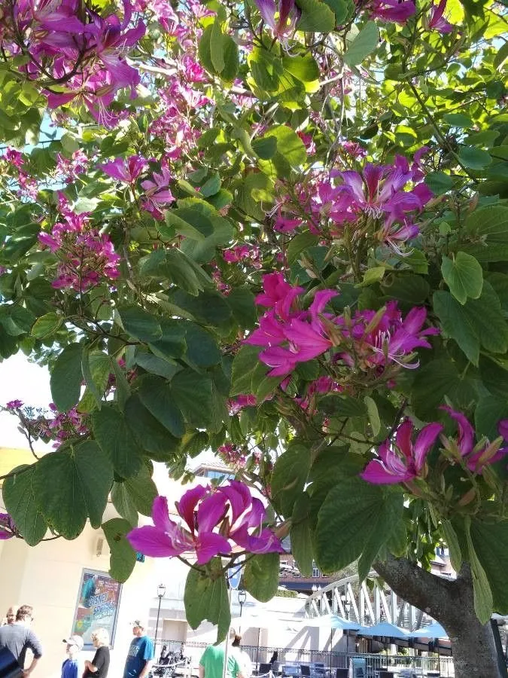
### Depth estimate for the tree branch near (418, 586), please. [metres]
3.82

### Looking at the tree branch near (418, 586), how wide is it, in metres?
0.15

